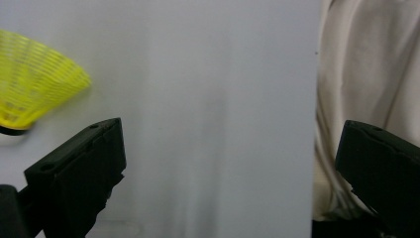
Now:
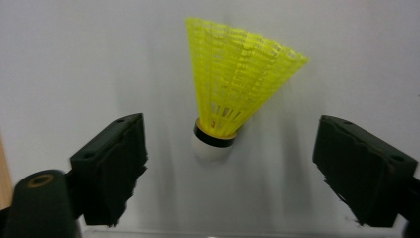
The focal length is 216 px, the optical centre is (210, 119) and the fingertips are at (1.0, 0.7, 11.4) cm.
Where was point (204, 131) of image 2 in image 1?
out of view
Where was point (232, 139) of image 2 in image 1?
[24, 130]
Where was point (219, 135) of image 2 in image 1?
[10, 126]
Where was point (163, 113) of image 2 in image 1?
out of view
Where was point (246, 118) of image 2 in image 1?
[39, 116]
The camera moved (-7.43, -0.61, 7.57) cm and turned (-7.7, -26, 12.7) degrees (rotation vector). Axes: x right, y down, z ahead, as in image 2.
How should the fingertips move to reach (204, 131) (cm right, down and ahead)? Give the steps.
In image 1: out of view, so can't triangulate
Depth ~ 12.7 cm
Right of the camera = (x - centre x) * depth / focal length = (204 - 210) * 12.7 / 216 = -0.4 cm
Down from the camera = (y - centre y) * depth / focal length = (131 - 119) * 12.7 / 216 = 0.7 cm
Offset = (right, down, depth) - fingertips = (-0.4, 0.7, 12.7) - (1.0, 0.7, 11.4) = (-1.4, 0.0, 1.3) cm
Is that point where the fingertips would close? maybe
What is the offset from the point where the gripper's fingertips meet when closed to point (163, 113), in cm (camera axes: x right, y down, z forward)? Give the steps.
In image 1: out of view, so can't triangulate
Depth ~ 16.3 cm
Right of the camera = (x - centre x) * depth / focal length = (163 - 210) * 16.3 / 216 = -3.5 cm
Down from the camera = (y - centre y) * depth / focal length = (113 - 119) * 16.3 / 216 = -0.5 cm
Offset = (right, down, depth) - fingertips = (-3.5, -0.5, 16.3) - (1.0, 0.7, 11.4) = (-4.5, -1.2, 4.9) cm
Is that point where the fingertips would close? no
